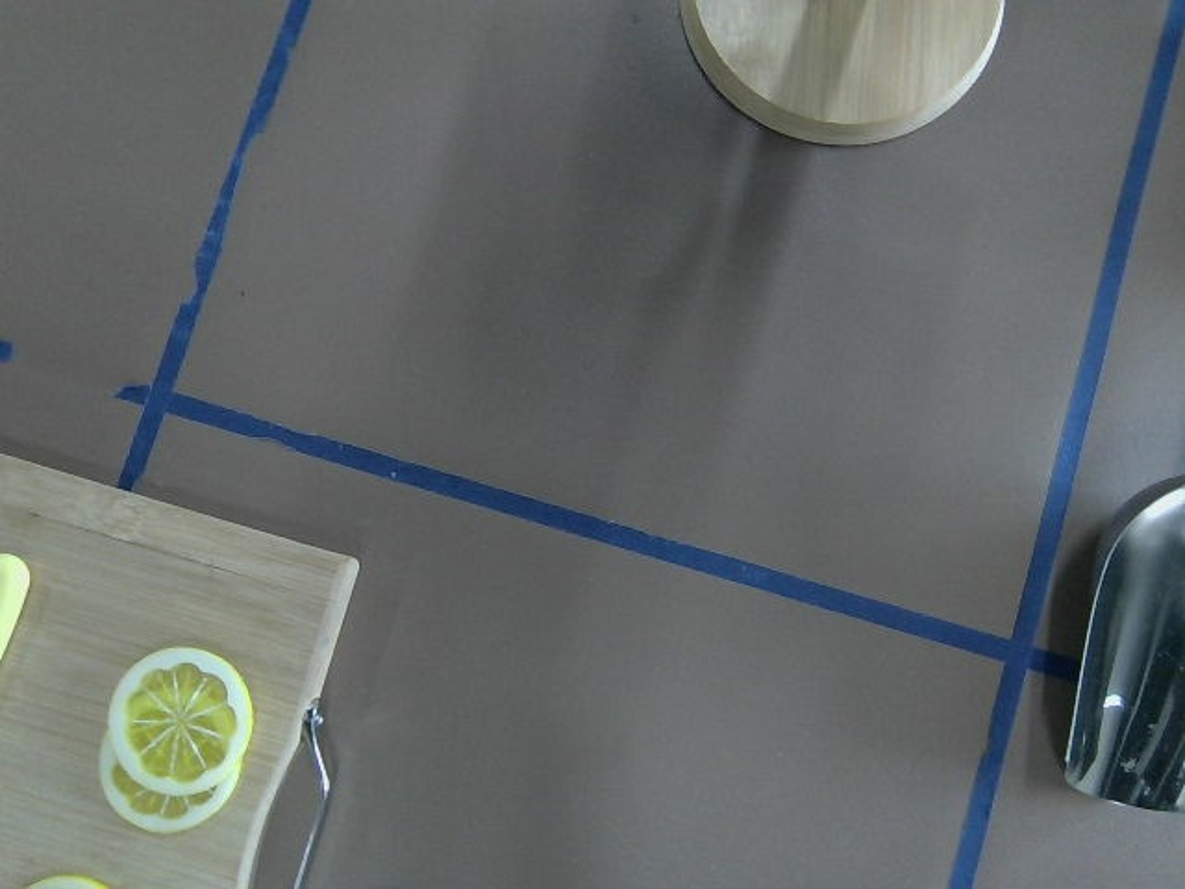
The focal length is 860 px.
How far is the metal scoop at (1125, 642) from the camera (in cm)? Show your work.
Real span ≈ 12.8 cm
Opposite edges: (1125, 504), (1125, 802)
Span in pixels = 802 - 504 = 298 px
Distance from the camera = focal length · real span / span in pixels = 860 · 12.8 / 298 = 36.9 cm
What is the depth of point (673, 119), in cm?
40.2
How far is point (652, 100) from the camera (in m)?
0.40
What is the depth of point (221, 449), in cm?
38.5
